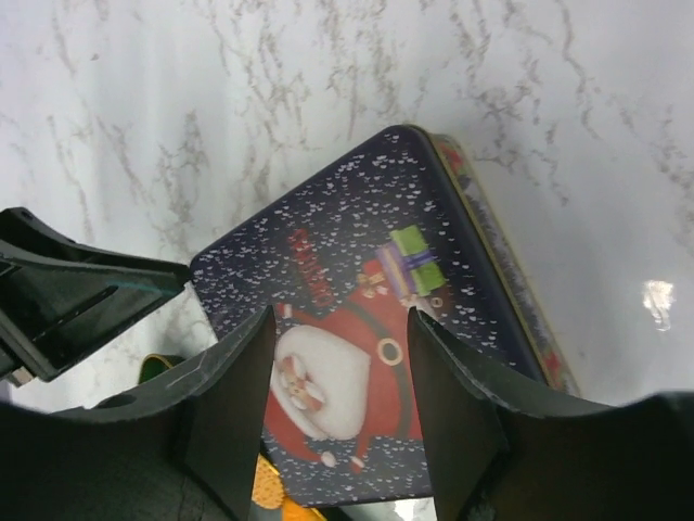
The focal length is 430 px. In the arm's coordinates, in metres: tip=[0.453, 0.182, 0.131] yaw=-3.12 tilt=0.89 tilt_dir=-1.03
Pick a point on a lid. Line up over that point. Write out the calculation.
Lid: pixel (368, 293)
Going straight down, the gripper lands at: (400, 295)
Error right in the image ≈ -0.016 m
Error up in the image ≈ -0.002 m
Image right, in the arm's axes = (cos(yaw), sin(yaw)) = (cos(-3.12), sin(-3.12)) = (-1.000, -0.022)
Image up, in the arm's axes = (-sin(yaw), cos(yaw)) = (0.022, -1.000)
Move = error right * image right + error up * image up = -0.016 * (-1.000, -0.022) + (-0.002) * (0.022, -1.000) = (0.016, 0.002) m
Target = tip + move = (0.453, 0.182) + (0.016, 0.002) = (0.469, 0.184) m
Distance to move = sqrt(0.016^2 + 0.002^2) = 0.016 m
Lined up before the move (within 0.02 m)? 0.016 < 0.02, so yes
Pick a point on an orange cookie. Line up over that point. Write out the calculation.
Orange cookie: pixel (266, 490)
Going straight down, the gripper lands at: (400, 295)
Error right in the image ≈ -0.141 m
Error up in the image ≈ -0.185 m
Image right, in the arm's axes = (cos(yaw), sin(yaw)) = (cos(-3.12), sin(-3.12)) = (-1.000, -0.022)
Image up, in the arm's axes = (-sin(yaw), cos(yaw)) = (0.022, -1.000)
Move = error right * image right + error up * image up = -0.141 * (-1.000, -0.022) + (-0.185) * (0.022, -1.000) = (0.137, 0.188) m
Target = tip + move = (0.453, 0.182) + (0.137, 0.188) = (0.590, 0.370) m
Distance to move = sqrt(0.137^2 + 0.188^2) = 0.233 m
Lined up before the move (within 0.02 m)? 0.233 >= 0.02, so no
